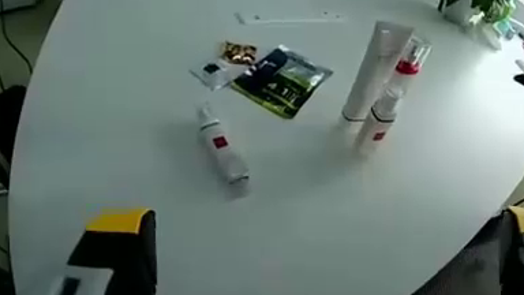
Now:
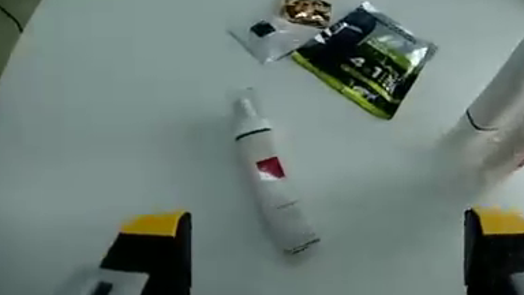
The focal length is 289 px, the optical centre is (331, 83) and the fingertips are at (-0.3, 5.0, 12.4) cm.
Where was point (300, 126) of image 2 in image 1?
[236, 126]
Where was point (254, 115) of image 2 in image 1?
[209, 116]
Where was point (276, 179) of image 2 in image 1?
[224, 148]
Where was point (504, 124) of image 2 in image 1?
[364, 115]
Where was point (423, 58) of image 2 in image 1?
[320, 79]
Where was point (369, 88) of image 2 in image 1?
[279, 101]
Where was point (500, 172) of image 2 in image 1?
[367, 145]
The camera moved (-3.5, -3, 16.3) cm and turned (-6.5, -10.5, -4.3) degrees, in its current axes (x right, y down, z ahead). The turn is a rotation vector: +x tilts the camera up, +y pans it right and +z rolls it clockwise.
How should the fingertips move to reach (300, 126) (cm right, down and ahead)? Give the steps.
Match in image 1: (236, 126)
Lens distortion: small
Corrected for the turn = (236, 126) rotated by (6.5, 10.5, 4.3) degrees = (291, 87)
Parallax in y = 87 - 126 = -39 px
Pixels from centre = 87 - 83 = 4 px
Depth = (focal length * move down - pixels from centre * move ahead) / parallax = (289 * (-3) - 4 * 16.3) / (-39) = (-867 - 65.2) / (-39) = -932.2 / (-39) = 23.9 cm
Right of the camera = (x - centre x) * depth / focal length = (300 - 331) * 23.9 / 289 = -2.6 cm
Down from the camera = (y - centre y) * depth / focal length = (126 - 83) * 23.9 / 289 = 3.6 cm
Offset = (right, down, depth) - fingertips = (-2.6, 3.6, 23.9) - (-0.3, 5.0, 12.4) = (-2.3, -1.4, 11.5) cm
Between the fingers? no
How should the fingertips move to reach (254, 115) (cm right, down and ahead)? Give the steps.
Match in image 1: (209, 116)
Lens distortion: too large to triangulate
Estimated depth ~ 20.1 cm
Right of the camera ~ -5.5 cm
Down from the camera ~ 2.3 cm
Offset = (right, down, depth) - fingertips = (-5.5, 2.3, 20.1) - (-0.3, 5.0, 12.4) = (-5.2, -2.7, 7.7) cm
Between the fingers? no
